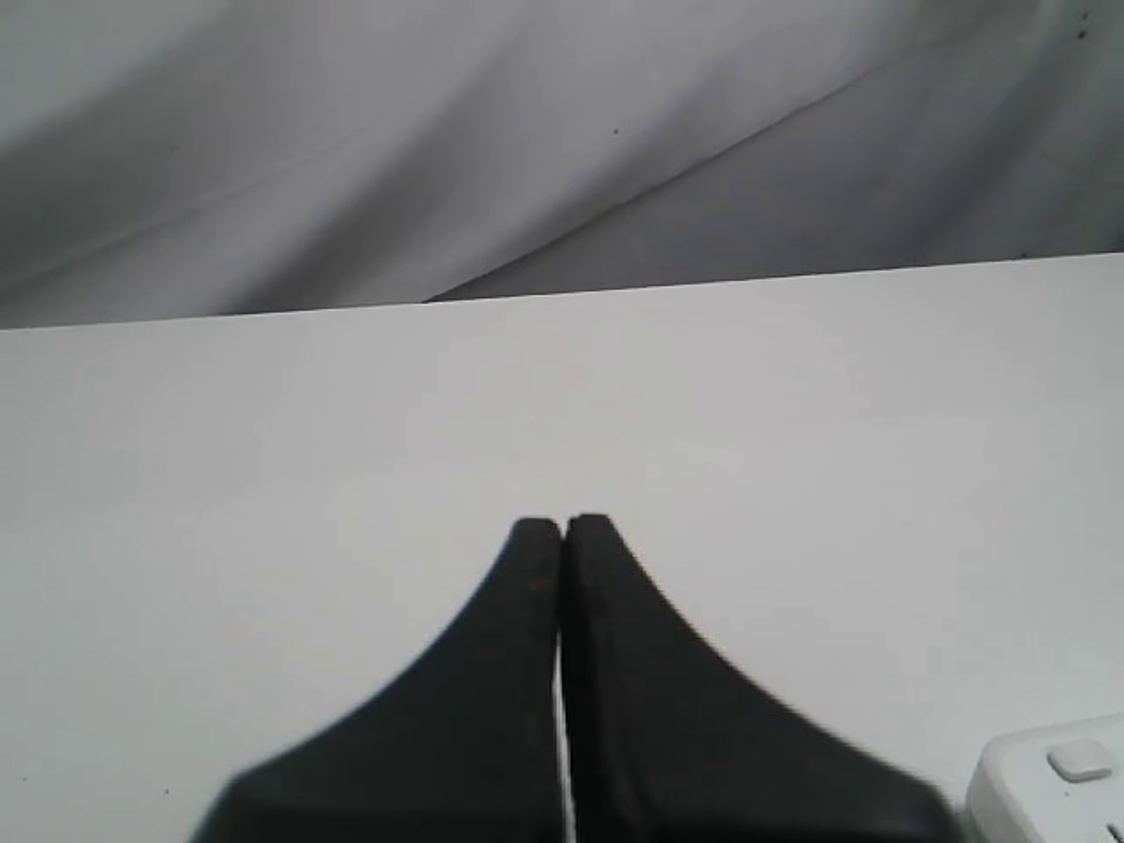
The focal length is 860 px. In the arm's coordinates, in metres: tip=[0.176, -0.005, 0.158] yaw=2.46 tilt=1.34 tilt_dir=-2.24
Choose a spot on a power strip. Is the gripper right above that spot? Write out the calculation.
Power strip: at (1054, 787)
Spot straight below the gripper: below the picture
Offset right in the picture ≈ 0.142 m
Offset up in the picture ≈ 0.069 m
Picture right, in the arm's axes = (cos(yaw), sin(yaw)) = (cos(2.46), sin(2.46)) = (-0.777, 0.630)
Picture up, in the arm's axes = (-sin(yaw), cos(yaw)) = (-0.630, -0.777)
Move = offset right × picture right + offset up × picture up = 0.142 × (-0.777, 0.630) + 0.069 × (-0.630, -0.777) = (-0.154, 0.036) m
New position = tip + move = (0.176, -0.005) + (-0.154, 0.036) = (0.022, 0.031) m
Length of the move = √((-0.154)² + 0.036²) = 0.158 m
Lined up (within 0.02 m)? 0.158 ≥ 0.02, so no
